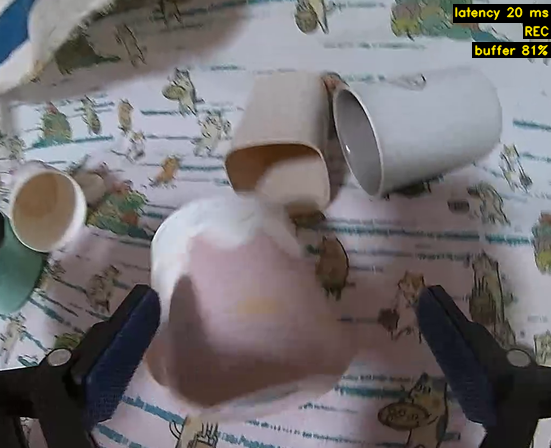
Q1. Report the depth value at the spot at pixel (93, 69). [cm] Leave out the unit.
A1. 32.4

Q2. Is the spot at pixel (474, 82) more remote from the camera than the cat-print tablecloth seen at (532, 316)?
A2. Yes.

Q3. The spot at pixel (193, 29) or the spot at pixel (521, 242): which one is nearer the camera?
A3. spot at pixel (521, 242)

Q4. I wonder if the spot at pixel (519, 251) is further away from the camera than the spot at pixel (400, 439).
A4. Yes.

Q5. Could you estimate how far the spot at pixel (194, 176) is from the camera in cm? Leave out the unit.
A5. 30.1

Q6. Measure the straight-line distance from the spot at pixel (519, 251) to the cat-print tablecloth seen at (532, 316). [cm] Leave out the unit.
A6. 5.0

